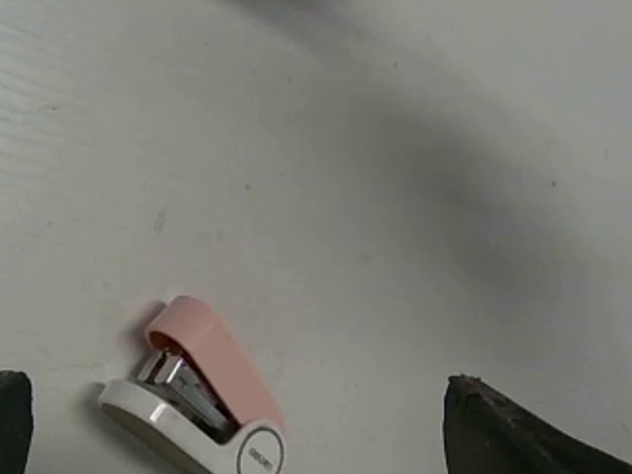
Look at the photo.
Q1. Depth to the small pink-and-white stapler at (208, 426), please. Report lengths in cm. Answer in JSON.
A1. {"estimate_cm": 23}

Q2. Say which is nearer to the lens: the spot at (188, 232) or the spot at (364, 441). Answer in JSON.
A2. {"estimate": "spot at (188, 232)"}

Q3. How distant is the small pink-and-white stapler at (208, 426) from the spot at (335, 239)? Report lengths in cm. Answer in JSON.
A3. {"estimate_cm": 10}

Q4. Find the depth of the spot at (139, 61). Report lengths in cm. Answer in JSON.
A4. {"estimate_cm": 24}

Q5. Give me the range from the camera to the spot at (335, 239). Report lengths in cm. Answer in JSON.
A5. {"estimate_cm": 31}

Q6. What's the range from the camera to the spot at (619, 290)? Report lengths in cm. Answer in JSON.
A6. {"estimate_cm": 52}

